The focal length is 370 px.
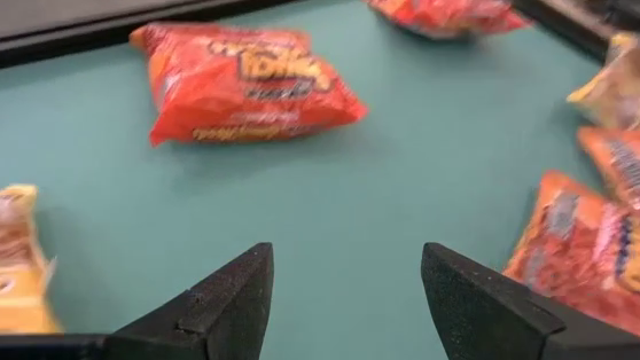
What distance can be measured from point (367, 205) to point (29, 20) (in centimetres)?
28.8

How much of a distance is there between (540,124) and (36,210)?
42.3 centimetres

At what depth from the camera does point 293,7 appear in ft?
1.310

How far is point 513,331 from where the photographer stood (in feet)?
0.212

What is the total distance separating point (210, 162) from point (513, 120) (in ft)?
0.960

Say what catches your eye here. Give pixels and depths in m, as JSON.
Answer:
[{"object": "packets", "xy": [242, 81], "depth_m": 0.249}]

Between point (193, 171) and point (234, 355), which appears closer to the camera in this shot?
point (234, 355)

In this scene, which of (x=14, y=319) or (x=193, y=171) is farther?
(x=193, y=171)

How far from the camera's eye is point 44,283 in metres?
0.158

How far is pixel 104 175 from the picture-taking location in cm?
22.4

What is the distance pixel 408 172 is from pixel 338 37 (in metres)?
0.178

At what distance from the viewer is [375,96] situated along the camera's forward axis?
1.113 ft

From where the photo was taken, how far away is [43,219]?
0.198 meters

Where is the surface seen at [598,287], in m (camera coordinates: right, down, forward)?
(0.164, 0.063, 0.216)

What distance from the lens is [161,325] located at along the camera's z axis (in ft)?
0.196

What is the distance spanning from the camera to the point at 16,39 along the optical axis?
0.259 meters

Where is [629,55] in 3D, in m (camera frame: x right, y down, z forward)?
(0.333, -0.134, 0.406)

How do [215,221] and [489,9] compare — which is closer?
[215,221]
